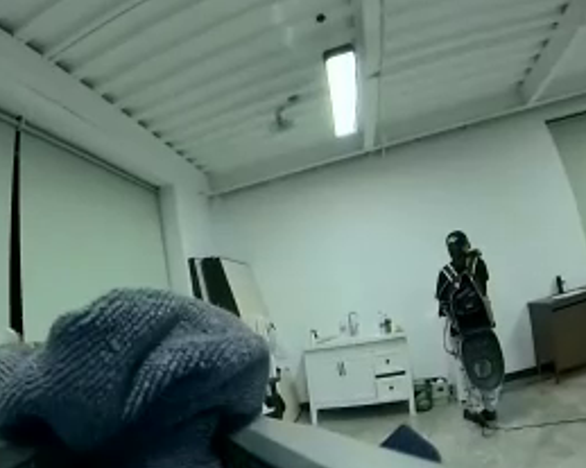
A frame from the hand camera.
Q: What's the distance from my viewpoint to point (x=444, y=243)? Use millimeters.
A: 3993
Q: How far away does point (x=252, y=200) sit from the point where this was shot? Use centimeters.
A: 441.3
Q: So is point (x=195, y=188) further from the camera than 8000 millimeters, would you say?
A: Nope
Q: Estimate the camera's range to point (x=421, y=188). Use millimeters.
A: 4127
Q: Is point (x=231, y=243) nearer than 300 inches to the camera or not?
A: Yep
